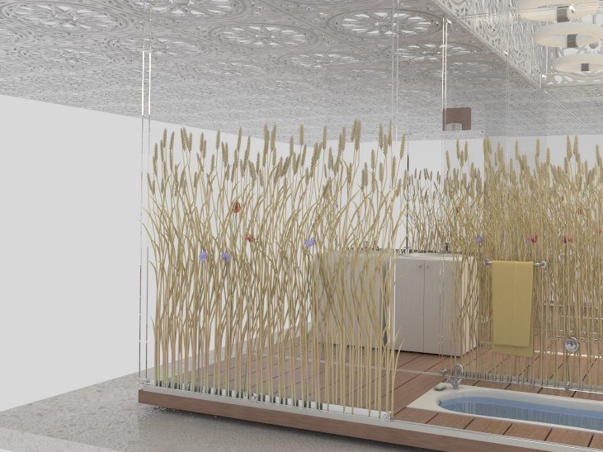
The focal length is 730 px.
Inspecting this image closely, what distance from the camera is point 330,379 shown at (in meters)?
4.33

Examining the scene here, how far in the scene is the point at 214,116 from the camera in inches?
185

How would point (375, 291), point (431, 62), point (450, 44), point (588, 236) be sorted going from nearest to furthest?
point (375, 291) < point (588, 236) < point (450, 44) < point (431, 62)

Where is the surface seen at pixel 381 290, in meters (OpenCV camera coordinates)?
(0.46, 0.37, 4.16)

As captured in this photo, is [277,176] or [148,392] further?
[148,392]

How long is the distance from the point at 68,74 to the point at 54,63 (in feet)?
2.35

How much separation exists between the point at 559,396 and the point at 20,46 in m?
6.04

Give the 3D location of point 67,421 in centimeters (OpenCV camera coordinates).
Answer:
(-149, 124, 479)

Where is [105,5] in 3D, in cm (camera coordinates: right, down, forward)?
(-154, -175, 585)

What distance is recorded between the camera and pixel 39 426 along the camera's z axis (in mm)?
4672

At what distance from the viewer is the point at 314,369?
4374 millimetres

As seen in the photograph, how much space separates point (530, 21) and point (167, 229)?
2.85 metres

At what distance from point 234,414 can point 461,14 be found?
3786 mm

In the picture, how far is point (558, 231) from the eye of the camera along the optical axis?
16.0ft

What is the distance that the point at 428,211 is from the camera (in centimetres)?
659

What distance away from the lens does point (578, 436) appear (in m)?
3.88

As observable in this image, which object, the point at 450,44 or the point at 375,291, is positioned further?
the point at 450,44

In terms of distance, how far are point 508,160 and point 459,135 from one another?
1.32 feet

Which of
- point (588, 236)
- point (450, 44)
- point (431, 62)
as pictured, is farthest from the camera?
point (431, 62)

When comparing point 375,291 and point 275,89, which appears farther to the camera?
point 275,89

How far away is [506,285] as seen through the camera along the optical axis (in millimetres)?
4968

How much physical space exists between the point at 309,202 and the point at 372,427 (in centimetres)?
136

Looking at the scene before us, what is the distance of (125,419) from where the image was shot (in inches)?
190
